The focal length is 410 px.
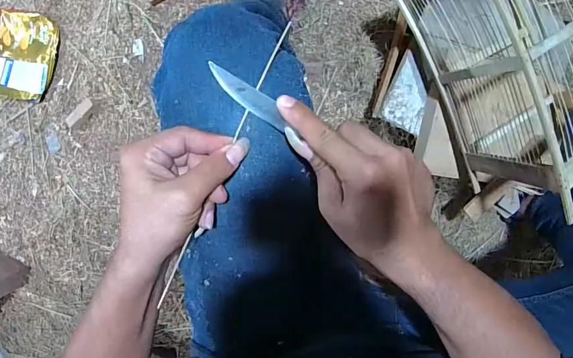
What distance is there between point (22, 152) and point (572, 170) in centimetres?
109.4

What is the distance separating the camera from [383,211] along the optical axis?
0.295 metres

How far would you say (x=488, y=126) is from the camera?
23.01 inches

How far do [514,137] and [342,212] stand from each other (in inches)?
18.15

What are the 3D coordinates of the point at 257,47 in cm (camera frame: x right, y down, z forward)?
(-2.3, -10.8, 32.3)

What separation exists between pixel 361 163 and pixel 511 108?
0.453 m

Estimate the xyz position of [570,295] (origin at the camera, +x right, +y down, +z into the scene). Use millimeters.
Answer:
(349, 148, 394)

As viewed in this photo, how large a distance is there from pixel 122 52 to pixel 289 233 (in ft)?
2.206

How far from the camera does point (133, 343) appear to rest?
32.8cm

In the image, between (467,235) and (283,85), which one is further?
(467,235)

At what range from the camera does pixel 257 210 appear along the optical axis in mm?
349

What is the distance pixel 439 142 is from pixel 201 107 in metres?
0.414

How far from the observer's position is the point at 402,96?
0.601 m

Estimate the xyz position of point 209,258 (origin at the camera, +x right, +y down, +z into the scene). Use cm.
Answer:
(-7.2, 7.6, 37.8)

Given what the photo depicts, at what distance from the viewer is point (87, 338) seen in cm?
30.9

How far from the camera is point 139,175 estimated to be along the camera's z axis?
0.933ft

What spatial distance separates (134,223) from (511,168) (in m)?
0.427

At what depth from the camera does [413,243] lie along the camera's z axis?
0.306 metres

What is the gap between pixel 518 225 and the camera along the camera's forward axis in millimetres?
840
